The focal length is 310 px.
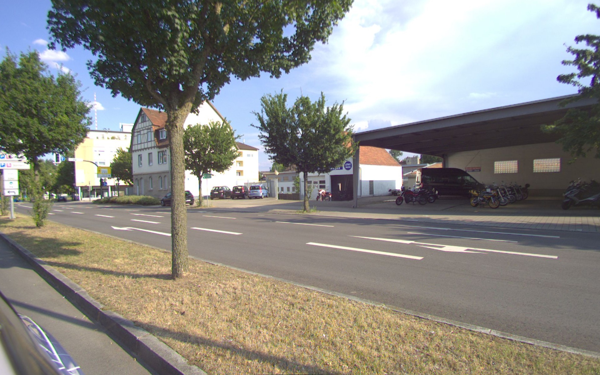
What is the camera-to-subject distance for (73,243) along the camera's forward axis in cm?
817

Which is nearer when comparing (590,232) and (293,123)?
(590,232)

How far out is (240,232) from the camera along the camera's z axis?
1137 cm

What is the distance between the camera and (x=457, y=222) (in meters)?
12.8

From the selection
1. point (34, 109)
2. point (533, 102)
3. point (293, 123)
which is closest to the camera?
point (34, 109)

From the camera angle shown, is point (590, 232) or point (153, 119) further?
point (153, 119)

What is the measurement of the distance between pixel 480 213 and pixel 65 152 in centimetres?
1846

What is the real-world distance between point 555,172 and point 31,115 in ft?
124

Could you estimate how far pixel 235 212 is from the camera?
21958 mm

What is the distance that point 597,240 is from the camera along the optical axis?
8.23 metres

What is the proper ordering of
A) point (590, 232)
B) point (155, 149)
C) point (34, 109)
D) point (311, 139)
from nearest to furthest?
1. point (590, 232)
2. point (34, 109)
3. point (311, 139)
4. point (155, 149)

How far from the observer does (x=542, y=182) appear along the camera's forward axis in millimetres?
29538

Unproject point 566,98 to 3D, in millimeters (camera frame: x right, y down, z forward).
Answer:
(12011, -3769, 13802)

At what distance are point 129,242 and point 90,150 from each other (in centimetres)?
7078

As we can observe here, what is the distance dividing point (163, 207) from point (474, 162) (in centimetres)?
3273

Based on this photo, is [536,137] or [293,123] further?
[536,137]

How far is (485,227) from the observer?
11125mm

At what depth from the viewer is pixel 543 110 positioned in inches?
564

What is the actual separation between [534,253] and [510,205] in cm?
1491

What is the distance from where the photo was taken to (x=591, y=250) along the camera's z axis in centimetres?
697

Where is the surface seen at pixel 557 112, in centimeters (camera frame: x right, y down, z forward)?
(1448, -395, 1721)

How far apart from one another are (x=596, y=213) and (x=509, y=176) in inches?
790

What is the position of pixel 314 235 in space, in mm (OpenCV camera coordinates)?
(623, 1532, 10058)
